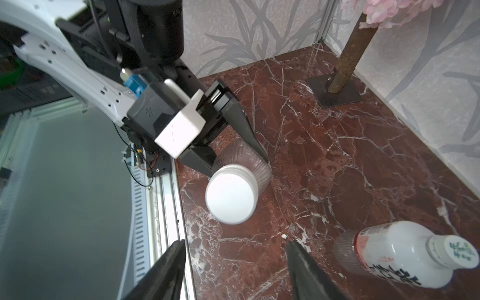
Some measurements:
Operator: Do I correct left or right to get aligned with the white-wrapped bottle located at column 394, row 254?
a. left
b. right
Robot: b
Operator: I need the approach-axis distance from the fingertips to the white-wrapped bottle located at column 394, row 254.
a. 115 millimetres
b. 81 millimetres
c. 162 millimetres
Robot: b
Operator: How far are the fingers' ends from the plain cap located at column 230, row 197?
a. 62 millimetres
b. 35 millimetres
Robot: b
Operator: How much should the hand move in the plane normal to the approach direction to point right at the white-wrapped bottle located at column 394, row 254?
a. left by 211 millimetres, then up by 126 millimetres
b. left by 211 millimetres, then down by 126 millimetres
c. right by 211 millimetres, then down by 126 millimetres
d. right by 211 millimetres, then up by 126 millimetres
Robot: c
